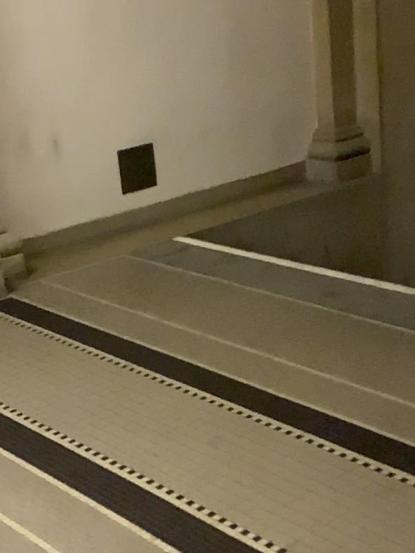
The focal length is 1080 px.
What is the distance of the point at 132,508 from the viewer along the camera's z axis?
2.58 meters

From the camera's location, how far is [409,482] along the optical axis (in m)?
2.57

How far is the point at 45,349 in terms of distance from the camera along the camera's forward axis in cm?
366

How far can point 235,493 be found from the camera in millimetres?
2597

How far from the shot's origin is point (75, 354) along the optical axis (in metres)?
3.59

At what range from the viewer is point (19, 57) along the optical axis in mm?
4572

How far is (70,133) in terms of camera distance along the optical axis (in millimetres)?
4812

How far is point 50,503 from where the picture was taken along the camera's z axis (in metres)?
2.65

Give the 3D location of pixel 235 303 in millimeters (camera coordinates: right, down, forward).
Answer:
(101, 98, 3942)

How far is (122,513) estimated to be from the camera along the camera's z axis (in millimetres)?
2565
